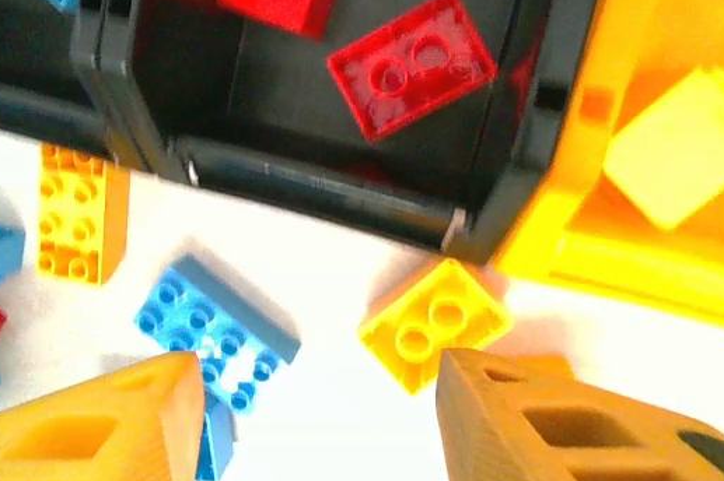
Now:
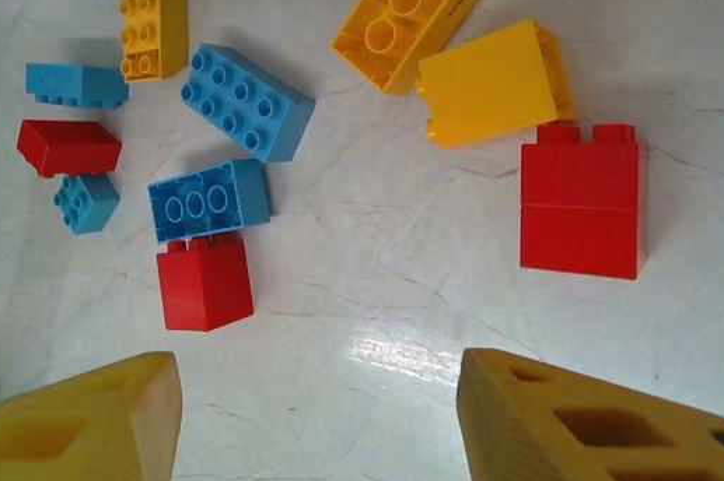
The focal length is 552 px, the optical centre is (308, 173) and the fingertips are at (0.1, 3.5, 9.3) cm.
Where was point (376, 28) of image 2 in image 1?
[409, 335]
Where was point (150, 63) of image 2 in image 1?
[87, 269]
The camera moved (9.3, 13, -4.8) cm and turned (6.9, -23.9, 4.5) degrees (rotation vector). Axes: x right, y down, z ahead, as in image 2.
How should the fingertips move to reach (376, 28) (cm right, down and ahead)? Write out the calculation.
In image 1: (409, 335)
Lens distortion: small
With the camera's turn undone = (409, 335) rotated by (-6.9, 23.9, -4.5) degrees = (718, 432)
Shift in y = 432 - 28 = 404 px
Pixels from centre = 432 - 173 = 259 px
Depth = (focal length * move down - pixels from centre * move ahead) / shift = (552 * 13 - 259 * (-4.8)) / 404 = (7176 - (-1243.2)) / 404 = 8419.2 / 404 = 20.8 cm
Right of the camera = (x - centre x) * depth / focal length = (376 - 308) * 20.8 / 552 = 2.6 cm
Down from the camera = (y - centre y) * depth / focal length = (28 - 173) * 20.8 / 552 = -5.5 cm
From the fingertips = (right, down, depth) - fingertips = (2.6, -5.5, 20.8) - (0.1, 3.5, 9.3) = (2.5, -9.0, 11.5) cm
Between the fingers? no
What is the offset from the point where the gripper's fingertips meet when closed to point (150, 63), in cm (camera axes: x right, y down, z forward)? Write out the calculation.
In image 1: (87, 269)
Lens distortion: small
With the camera's turn undone = (87, 269) rotated by (-6.9, 23.9, -4.5) degrees = (336, 338)
Shift in y = 338 - 63 = 275 px
Pixels from centre = 338 - 173 = 165 px
Depth = (focal length * move down - pixels from centre * move ahead) / shift = (552 * 13 - 165 * (-4.8)) / 275 = (7176 - (-792)) / 275 = 7968 / 275 = 29.0 cm
Right of the camera = (x - centre x) * depth / focal length = (150 - 308) * 29.0 / 552 = -8.3 cm
Down from the camera = (y - centre y) * depth / focal length = (63 - 173) * 29.0 / 552 = -5.8 cm
From the fingertips = (right, down, depth) - fingertips = (-8.3, -5.8, 29.0) - (0.1, 3.5, 9.3) = (-8.4, -9.3, 19.7) cm
Between the fingers? no
